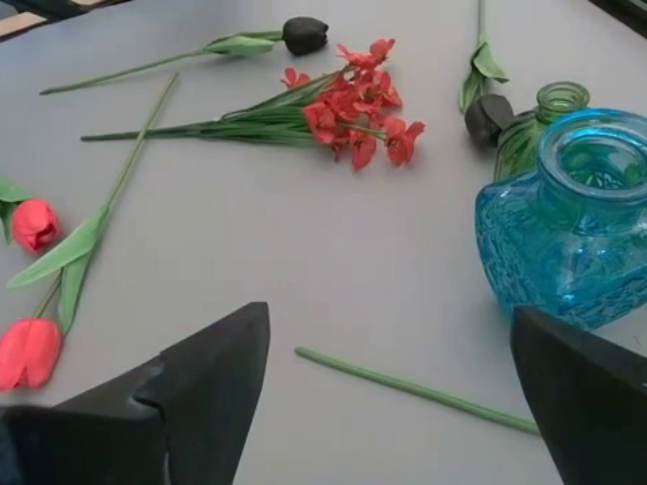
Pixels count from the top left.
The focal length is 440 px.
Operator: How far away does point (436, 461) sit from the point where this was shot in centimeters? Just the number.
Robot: 22.1
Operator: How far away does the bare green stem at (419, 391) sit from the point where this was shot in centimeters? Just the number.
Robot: 24.1
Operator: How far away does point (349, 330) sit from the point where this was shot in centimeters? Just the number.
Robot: 27.3
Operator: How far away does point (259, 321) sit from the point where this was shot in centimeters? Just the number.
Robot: 9.6
